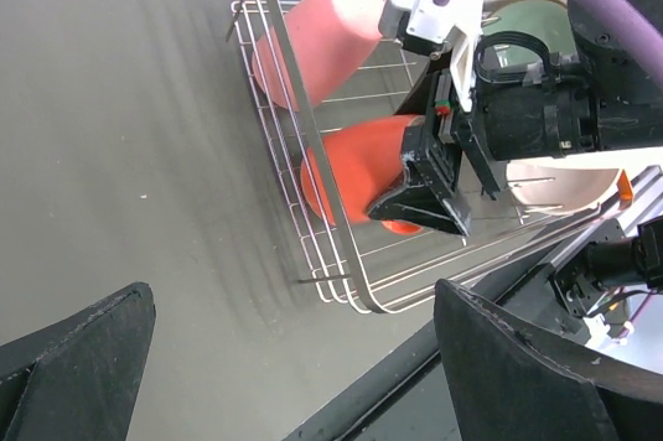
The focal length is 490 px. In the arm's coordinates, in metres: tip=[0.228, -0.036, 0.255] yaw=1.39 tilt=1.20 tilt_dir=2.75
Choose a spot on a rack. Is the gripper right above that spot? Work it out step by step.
Rack: at (402, 268)
Going straight down, the gripper lands at: (144, 336)
Gap right in the image ≈ 0.253 m
Gap up in the image ≈ 0.076 m
Image right, in the arm's axes = (cos(yaw), sin(yaw)) = (cos(1.39), sin(1.39)) = (0.180, 0.984)
Image up, in the arm's axes = (-sin(yaw), cos(yaw)) = (-0.984, 0.180)
Move = gap right × image right + gap up × image up = 0.253 × (0.180, 0.984) + 0.076 × (-0.984, 0.180) = (-0.029, 0.263) m
Target = tip + move = (0.228, -0.036) + (-0.029, 0.263) = (0.199, 0.227) m
Length of the move = √((-0.029)² + 0.263²) = 0.265 m
Lined up (within 0.02 m)? 0.265 ≥ 0.02, so no
